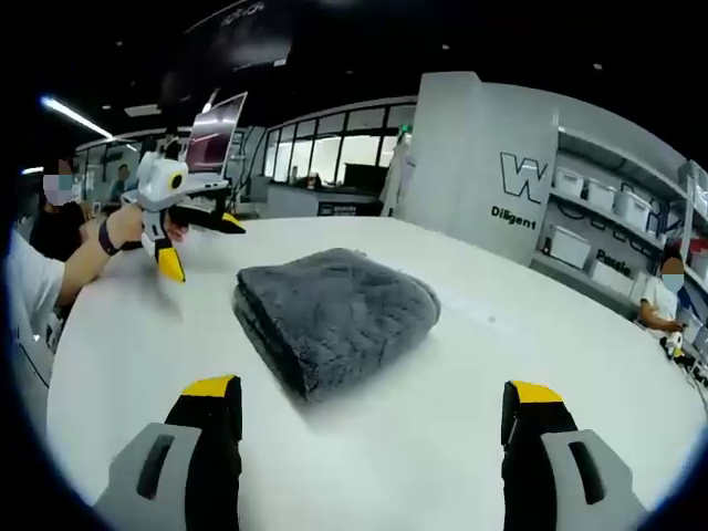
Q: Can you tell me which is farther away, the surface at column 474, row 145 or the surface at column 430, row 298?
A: The surface at column 474, row 145 sits farther back.
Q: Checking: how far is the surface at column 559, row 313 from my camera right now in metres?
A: The camera is 0.41 m from the surface at column 559, row 313.
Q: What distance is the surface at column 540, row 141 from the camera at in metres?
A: I'd say 1.64 m.
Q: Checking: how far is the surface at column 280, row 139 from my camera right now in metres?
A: Approximately 5.33 m.
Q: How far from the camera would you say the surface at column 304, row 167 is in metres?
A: About 4.98 m from the camera.
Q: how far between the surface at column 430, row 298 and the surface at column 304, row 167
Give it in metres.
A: That's roughly 5.63 m.
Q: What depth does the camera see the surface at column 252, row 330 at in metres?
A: Approximately 0.22 m.
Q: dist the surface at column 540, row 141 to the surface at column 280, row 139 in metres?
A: That's roughly 6.08 m.
